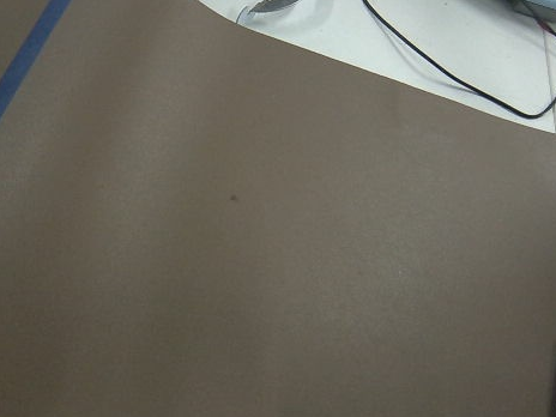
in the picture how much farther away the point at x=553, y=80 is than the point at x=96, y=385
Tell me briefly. Looks like 14.2 inches.
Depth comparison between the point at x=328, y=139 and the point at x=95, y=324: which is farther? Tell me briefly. The point at x=328, y=139, by depth.
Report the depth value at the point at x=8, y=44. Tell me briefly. 10.8 inches from the camera.
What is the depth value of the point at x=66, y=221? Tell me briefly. That's 9.4 inches.
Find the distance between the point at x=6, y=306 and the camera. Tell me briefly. It's about 8.5 inches away.
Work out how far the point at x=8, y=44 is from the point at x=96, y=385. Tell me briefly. Approximately 6.9 inches.
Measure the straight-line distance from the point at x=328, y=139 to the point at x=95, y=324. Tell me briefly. Around 6.2 inches.
